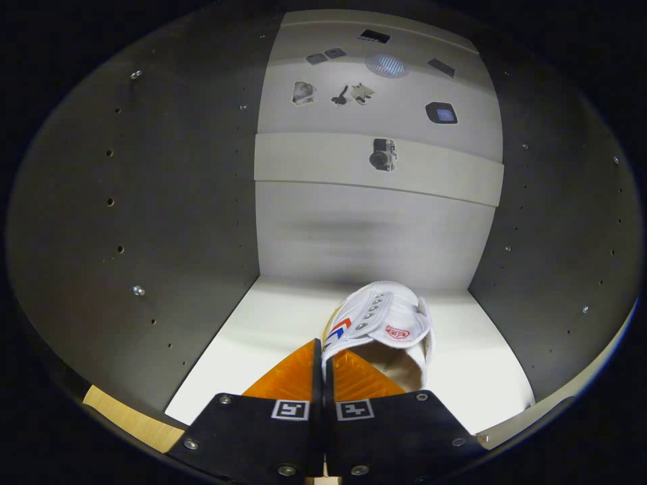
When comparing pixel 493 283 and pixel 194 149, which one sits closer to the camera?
pixel 194 149

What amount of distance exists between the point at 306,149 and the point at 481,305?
353mm

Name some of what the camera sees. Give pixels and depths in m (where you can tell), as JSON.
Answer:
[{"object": "white shelf", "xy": [265, 323], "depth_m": 0.228}, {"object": "shoe cabinet", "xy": [157, 222], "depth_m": 0.124}, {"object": "white canvas sneaker", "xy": [387, 322]}]

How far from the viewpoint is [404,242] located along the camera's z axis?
287 mm

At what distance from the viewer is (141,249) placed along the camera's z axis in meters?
0.11

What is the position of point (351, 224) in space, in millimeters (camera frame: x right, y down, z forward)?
(36, -27, 285)

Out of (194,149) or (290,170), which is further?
(290,170)

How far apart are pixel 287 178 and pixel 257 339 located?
0.22 m

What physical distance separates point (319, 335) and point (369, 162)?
239 mm

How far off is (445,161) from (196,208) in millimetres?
292

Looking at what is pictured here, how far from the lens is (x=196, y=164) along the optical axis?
0.16 m

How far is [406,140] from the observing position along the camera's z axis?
239 millimetres

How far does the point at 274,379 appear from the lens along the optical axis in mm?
88

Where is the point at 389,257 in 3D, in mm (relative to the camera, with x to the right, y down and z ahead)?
(91, 24, 296)

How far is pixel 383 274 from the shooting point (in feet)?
1.01

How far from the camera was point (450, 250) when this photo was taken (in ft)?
0.93

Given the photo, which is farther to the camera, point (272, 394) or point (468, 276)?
point (468, 276)

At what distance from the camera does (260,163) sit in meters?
0.27
